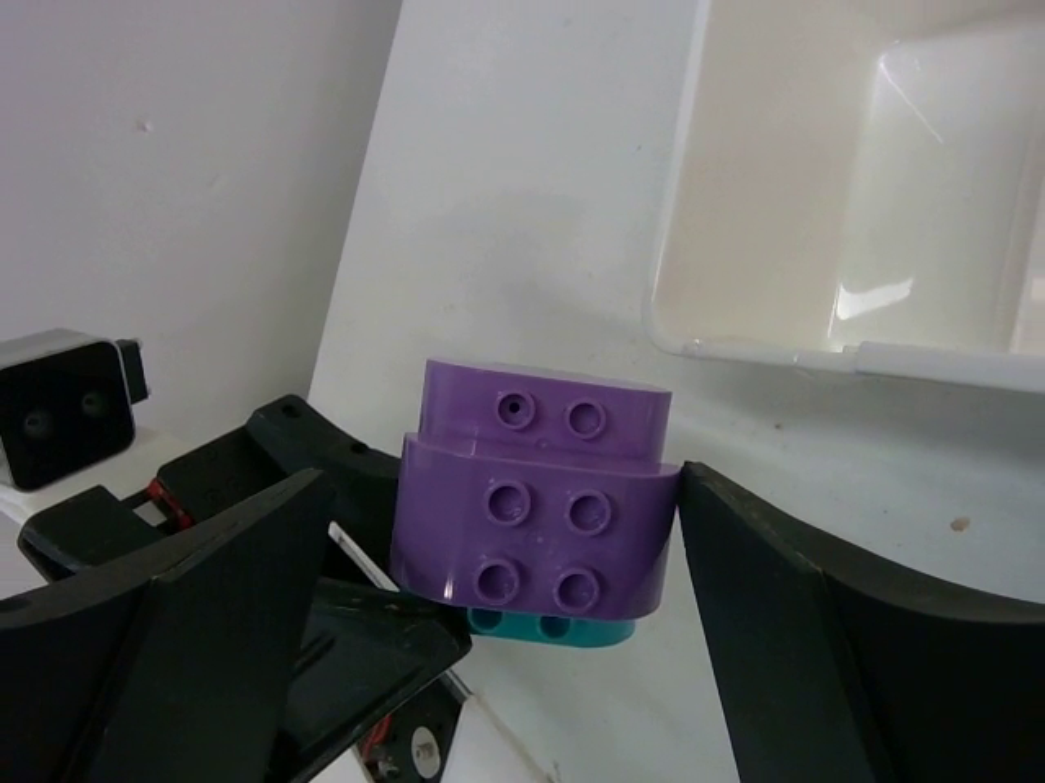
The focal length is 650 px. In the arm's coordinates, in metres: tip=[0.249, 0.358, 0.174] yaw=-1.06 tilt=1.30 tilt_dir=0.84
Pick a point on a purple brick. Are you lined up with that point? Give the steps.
Purple brick: pixel (520, 406)
Spot straight below the gripper: (812, 512)
Gap right in the image: about 0.011 m, ignoring height (the point only appears left of the landing spot because of the viewpoint)
Gap up in the image: about 0.014 m
Image right, in the arm's axes = (cos(yaw), sin(yaw)) = (cos(-1.06), sin(-1.06)) = (0.489, -0.872)
Image up, in the arm's axes = (-sin(yaw), cos(yaw)) = (0.872, 0.489)
Move = gap right * image right + gap up * image up = 0.011 * (0.489, -0.872) + 0.014 * (0.872, 0.489) = (0.018, -0.003) m
New position = tip + move = (0.249, 0.358) + (0.018, -0.003) = (0.267, 0.355) m
Length of the move = sqrt(0.018^2 + (-0.003)^2) = 0.018 m
Lined up (within 0.02 m)? 0.018 < 0.02, so yes
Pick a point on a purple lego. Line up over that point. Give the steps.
Purple lego: pixel (534, 506)
Spot straight below the gripper: (812, 512)
Gap right in the image: about 0.015 m, ignoring height (the point only appears left of the landing spot because of the viewpoint)
Gap up in the image: about -0.007 m
Image right, in the arm's axes = (cos(yaw), sin(yaw)) = (cos(-1.06), sin(-1.06)) = (0.489, -0.872)
Image up, in the arm's axes = (-sin(yaw), cos(yaw)) = (0.872, 0.489)
Move = gap right * image right + gap up * image up = 0.015 * (0.489, -0.872) + (-0.007) * (0.872, 0.489) = (0.001, -0.017) m
New position = tip + move = (0.249, 0.358) + (0.001, -0.017) = (0.250, 0.341) m
Length of the move = sqrt(0.001^2 + (-0.017)^2) = 0.017 m
Lined up already (within 0.02 m)? 0.017 < 0.02, so yes
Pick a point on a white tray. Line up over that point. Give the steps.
White tray: pixel (854, 219)
Spot straight below the gripper: (812, 512)
Gap right in the image: about 0.035 m
Gap up in the image: about 0.105 m
Image right, in the arm's axes = (cos(yaw), sin(yaw)) = (cos(-1.06), sin(-1.06)) = (0.489, -0.872)
Image up, in the arm's axes = (-sin(yaw), cos(yaw)) = (0.872, 0.489)
Move = gap right * image right + gap up * image up = 0.035 * (0.489, -0.872) + 0.105 * (0.872, 0.489) = (0.109, 0.021) m
New position = tip + move = (0.249, 0.358) + (0.109, 0.021) = (0.358, 0.379) m
Length of the move = sqrt(0.109^2 + 0.021^2) = 0.111 m
Lined up already (within 0.02 m)? 0.111 >= 0.02, so no
